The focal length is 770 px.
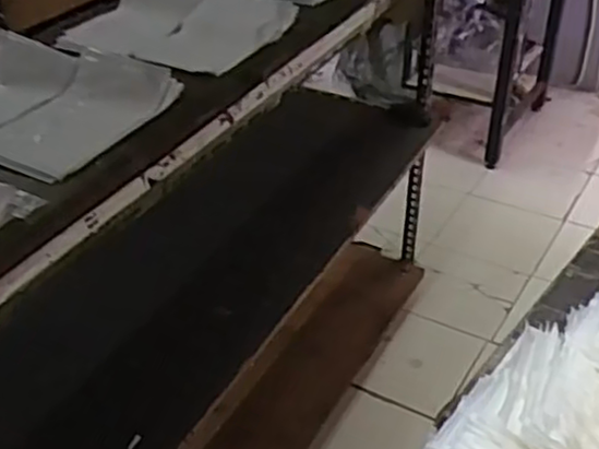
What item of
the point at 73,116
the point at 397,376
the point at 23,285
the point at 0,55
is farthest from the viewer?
the point at 397,376

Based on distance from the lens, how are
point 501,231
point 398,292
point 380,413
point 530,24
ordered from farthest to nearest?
point 530,24
point 501,231
point 398,292
point 380,413

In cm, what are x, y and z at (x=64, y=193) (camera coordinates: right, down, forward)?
(-31.6, -4.1, 102.2)

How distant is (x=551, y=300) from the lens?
34.32 inches

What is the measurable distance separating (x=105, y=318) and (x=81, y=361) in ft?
0.238

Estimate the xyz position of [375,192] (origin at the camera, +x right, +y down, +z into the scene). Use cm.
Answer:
(16.6, -6.9, 168.5)

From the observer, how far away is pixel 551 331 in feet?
2.428

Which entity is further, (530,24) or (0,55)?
(530,24)

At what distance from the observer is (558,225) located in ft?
7.766

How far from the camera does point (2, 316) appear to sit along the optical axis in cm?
85.2

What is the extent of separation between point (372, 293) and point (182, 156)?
1.046 meters

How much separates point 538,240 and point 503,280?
22.6 centimetres

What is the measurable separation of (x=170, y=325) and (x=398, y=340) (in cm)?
85.6

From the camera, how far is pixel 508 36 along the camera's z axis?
2.427m

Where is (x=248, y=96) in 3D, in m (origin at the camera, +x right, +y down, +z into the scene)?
(-0.079, -0.196, 1.185)

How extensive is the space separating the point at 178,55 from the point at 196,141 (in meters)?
0.323

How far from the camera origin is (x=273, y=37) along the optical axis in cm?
137.1

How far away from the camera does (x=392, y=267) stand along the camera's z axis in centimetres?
213.8

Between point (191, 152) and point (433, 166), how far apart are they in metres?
1.645

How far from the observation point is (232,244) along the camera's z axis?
1.374m

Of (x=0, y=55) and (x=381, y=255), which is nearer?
(x=0, y=55)

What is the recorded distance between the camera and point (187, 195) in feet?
3.699
